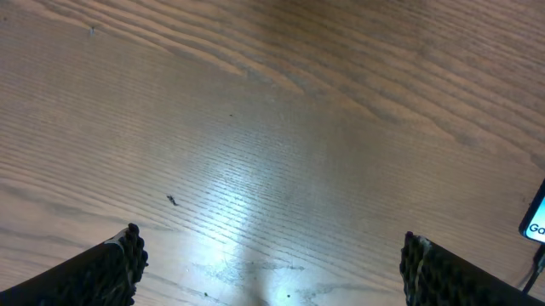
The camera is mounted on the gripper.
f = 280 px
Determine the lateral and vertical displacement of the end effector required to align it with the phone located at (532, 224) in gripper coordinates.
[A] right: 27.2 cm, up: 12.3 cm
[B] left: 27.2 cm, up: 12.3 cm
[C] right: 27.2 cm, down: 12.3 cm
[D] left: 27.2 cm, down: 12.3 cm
[C] right: 27.2 cm, down: 12.3 cm
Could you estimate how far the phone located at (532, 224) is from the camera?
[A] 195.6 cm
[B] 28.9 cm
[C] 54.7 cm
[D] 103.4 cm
[B] 28.9 cm
